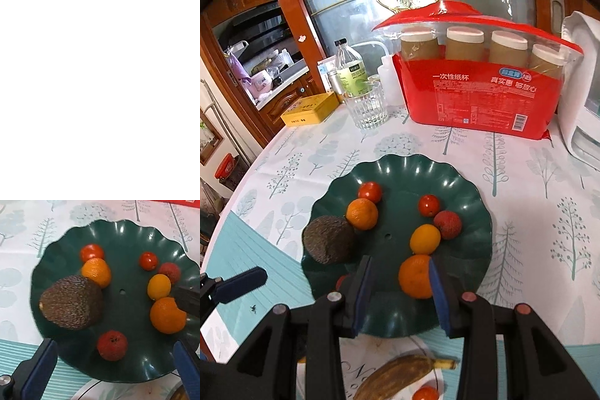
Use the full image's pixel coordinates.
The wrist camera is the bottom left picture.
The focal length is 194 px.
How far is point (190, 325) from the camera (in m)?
0.238
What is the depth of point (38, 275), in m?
0.236
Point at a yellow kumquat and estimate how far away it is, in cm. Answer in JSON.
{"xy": [158, 286], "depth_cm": 24.1}
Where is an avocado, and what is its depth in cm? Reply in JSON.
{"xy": [71, 302], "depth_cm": 18.8}
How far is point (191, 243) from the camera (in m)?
0.340
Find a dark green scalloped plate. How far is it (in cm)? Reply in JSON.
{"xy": [145, 242], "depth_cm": 30.0}
